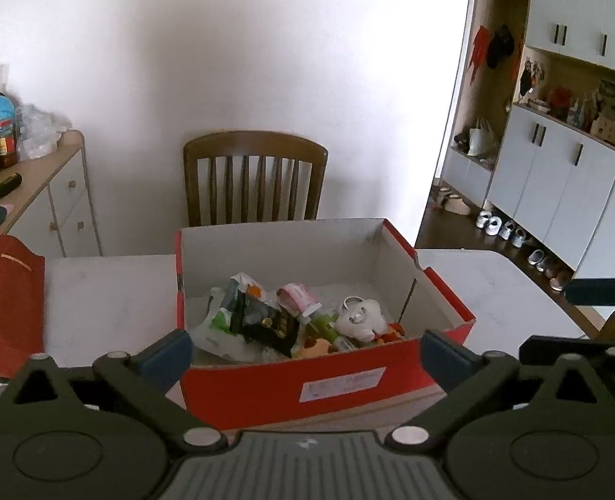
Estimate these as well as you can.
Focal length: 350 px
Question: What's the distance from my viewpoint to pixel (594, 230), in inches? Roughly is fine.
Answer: 61 in

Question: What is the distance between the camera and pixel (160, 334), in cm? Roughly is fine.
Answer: 39 cm

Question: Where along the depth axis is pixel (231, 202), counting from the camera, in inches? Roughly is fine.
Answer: 45 in

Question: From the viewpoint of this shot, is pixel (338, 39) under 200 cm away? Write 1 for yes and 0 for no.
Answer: 1

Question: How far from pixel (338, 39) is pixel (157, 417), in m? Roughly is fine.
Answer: 1.12 m

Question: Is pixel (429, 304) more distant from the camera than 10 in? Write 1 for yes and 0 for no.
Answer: 1

